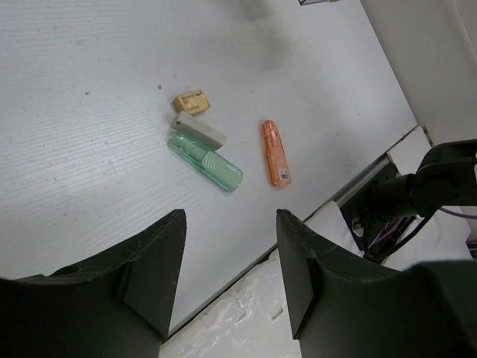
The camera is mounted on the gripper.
does the gripper need to shift left to line up with the green pen at column 204, row 162 Yes.
What distance along the pointing axis separates the jaws from the green pen at column 204, row 162? Use m. Leave out the unit. 0.120
